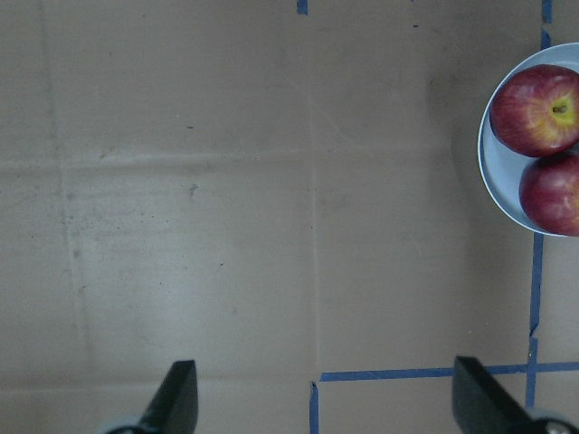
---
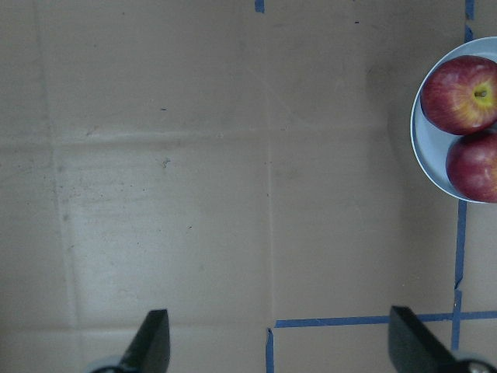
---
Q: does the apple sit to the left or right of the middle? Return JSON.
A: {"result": "right"}
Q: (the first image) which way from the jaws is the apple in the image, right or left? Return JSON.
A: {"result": "right"}
